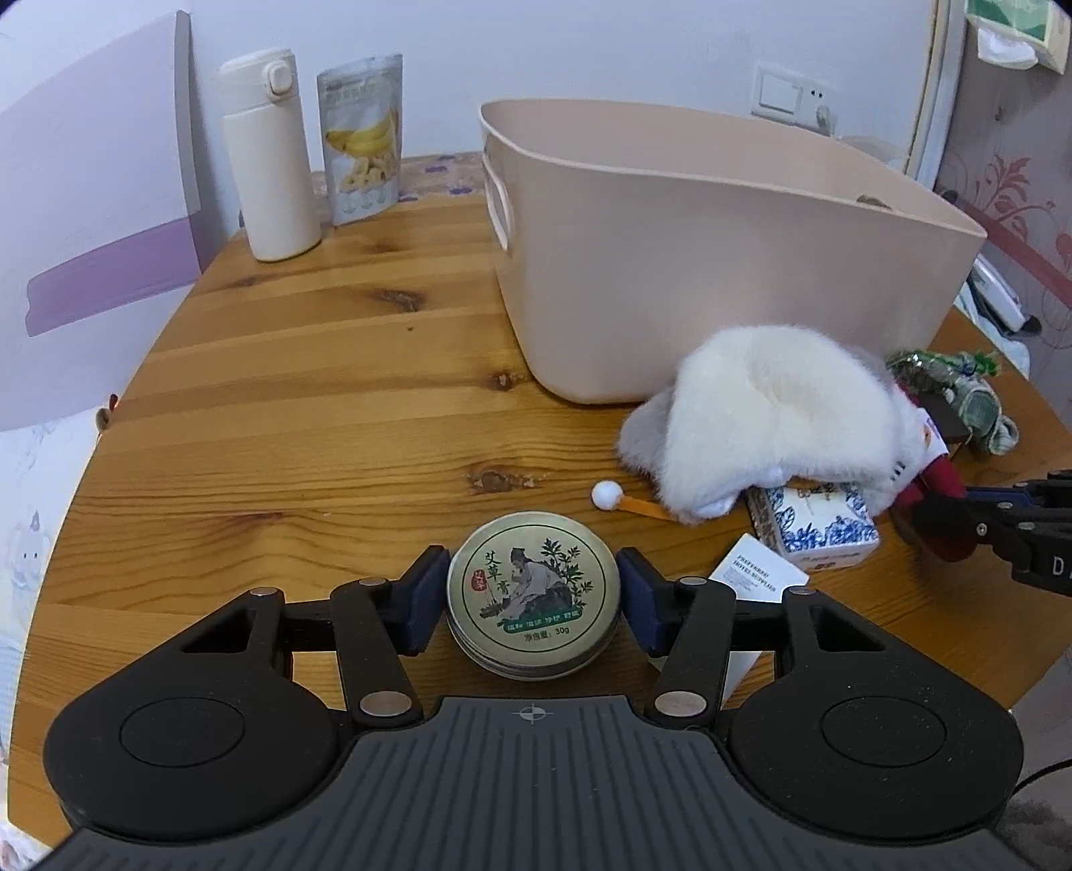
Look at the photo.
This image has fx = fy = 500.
- the banana-chip bag distance to camera (cm): 34.4
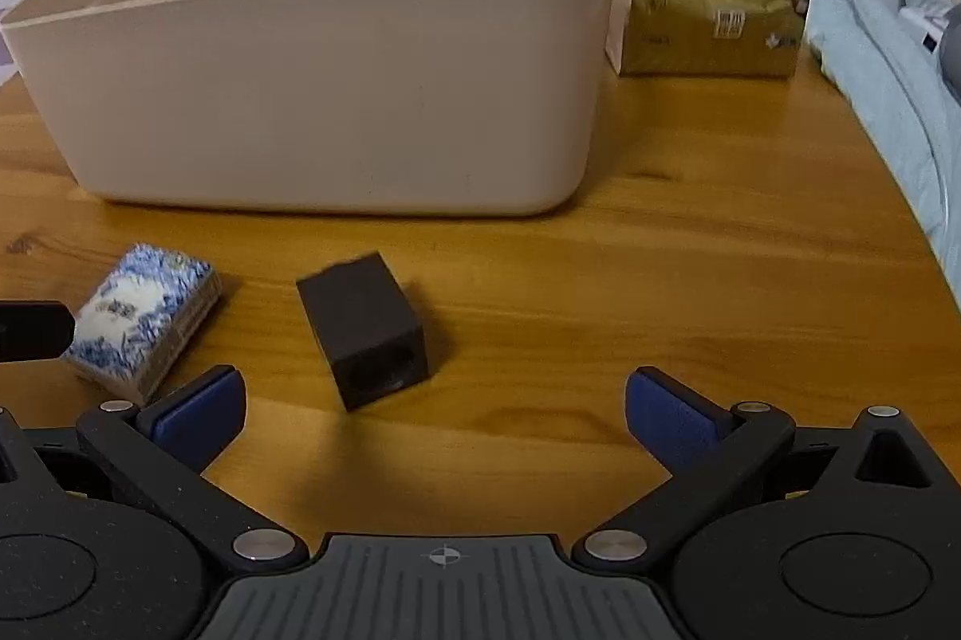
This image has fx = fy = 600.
- the black charger block distance to camera (cm): 19.3
